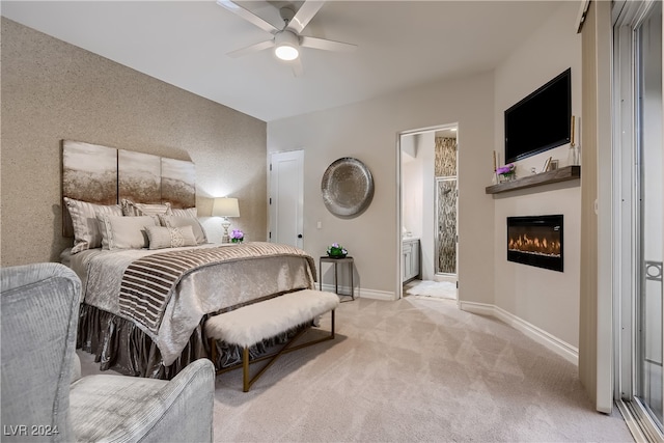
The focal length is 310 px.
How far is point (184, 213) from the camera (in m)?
3.973
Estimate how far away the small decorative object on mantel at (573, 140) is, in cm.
242.8
